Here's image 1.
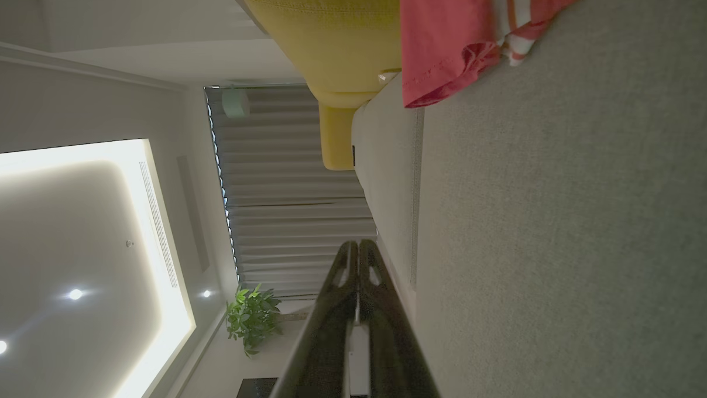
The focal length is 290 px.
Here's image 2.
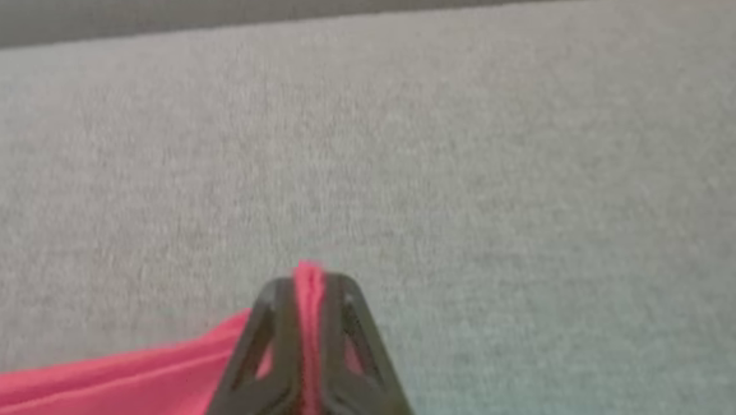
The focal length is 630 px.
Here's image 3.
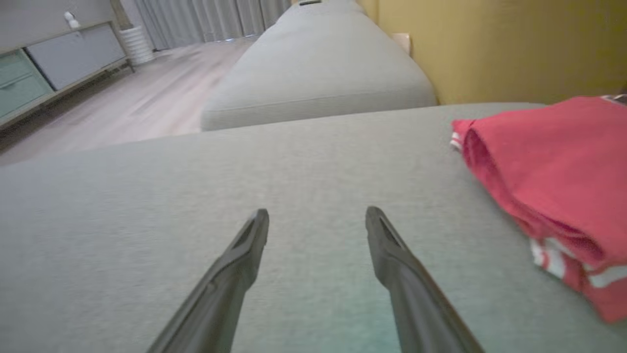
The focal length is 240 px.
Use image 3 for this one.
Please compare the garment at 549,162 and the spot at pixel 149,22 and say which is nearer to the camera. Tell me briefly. Closer: the garment at 549,162
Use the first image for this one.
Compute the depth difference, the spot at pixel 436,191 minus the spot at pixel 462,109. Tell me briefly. It's 0.07 m deeper.
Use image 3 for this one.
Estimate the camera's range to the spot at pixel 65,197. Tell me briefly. 0.27 m from the camera.
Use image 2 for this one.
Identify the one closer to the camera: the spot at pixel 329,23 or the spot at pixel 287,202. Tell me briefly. The spot at pixel 287,202 is the nearer one.
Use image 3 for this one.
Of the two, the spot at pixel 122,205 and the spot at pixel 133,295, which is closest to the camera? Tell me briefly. The spot at pixel 133,295, it seems.
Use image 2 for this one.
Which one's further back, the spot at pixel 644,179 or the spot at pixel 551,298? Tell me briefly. The more distant is the spot at pixel 644,179.
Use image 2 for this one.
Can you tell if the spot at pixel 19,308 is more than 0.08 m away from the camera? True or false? true
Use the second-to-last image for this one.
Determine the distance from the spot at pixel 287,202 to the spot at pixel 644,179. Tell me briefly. Around 0.10 m.
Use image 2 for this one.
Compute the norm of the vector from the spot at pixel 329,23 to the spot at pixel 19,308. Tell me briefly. They're about 0.15 m apart.
